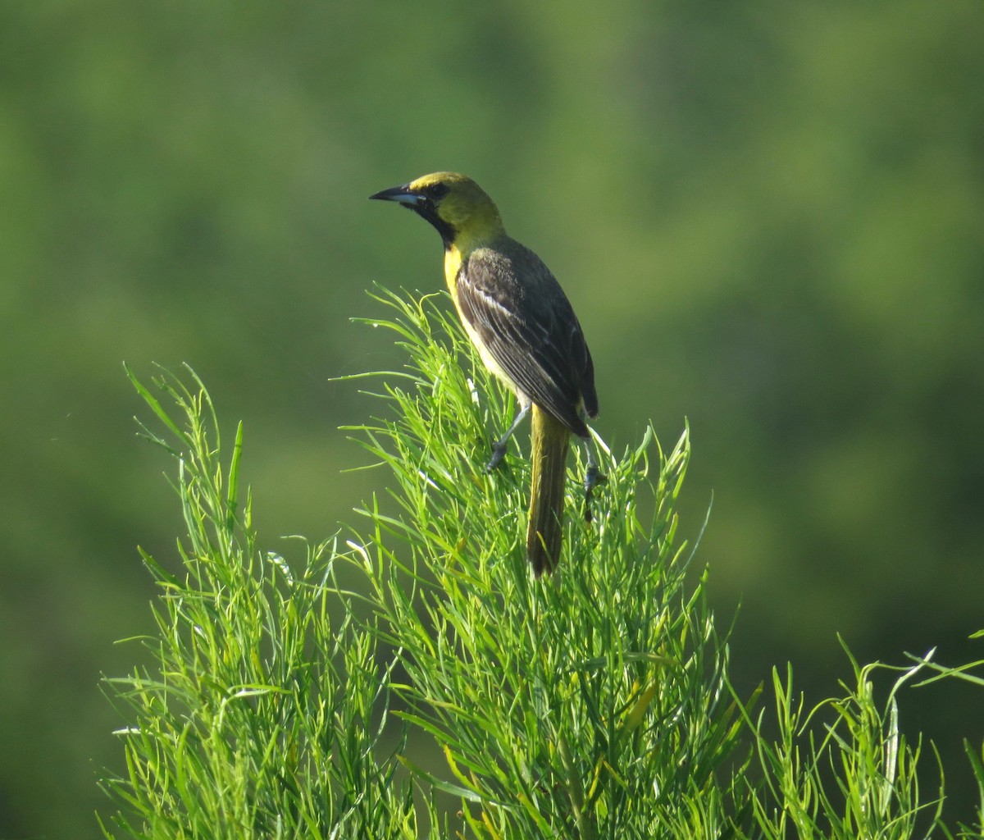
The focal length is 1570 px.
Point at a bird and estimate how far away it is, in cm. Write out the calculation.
Position in the image: (515, 340)
Opposite edges: (453, 172), (559, 559)
Size in pixels = √((559 − 453)² + (559 − 172)²) = 401 px
Physical size ≈ 14.5 cm
Distance from the camera = focal length × physical size ÷ size in pixels = 1570 × 14.5 ÷ 401 = 56.8 cm
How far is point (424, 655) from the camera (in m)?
0.360
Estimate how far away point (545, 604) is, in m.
0.359
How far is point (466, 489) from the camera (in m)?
0.378
